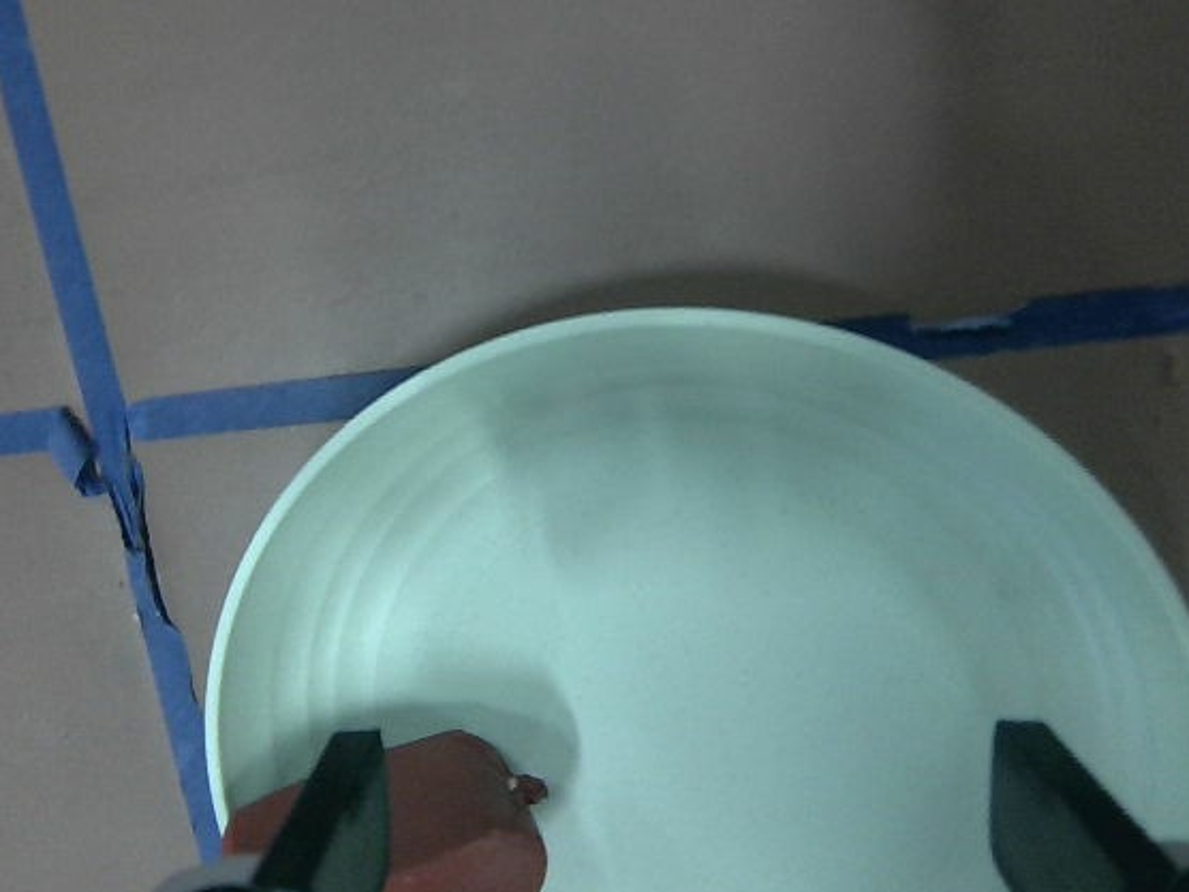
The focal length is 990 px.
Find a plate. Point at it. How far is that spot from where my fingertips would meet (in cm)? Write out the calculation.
Where the fingertips would meet: at (681, 753), depth ≈ 16.0 cm
Plate: at (738, 570), depth ≈ 20.4 cm
Forward = object depth - fingertip depth = 20.4 - 16.0 = 4.4 cm
Right of the fingertips ≈ 1.5 cm
Down from the fingertips ≈ -2.2 cm
Total distance = √(forward² + right² + down²) = √(4.4² + 1.5² + (-2.2)²) = 5.1 cm
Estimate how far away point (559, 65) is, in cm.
19.2
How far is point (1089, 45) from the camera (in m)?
0.178
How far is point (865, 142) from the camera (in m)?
0.187
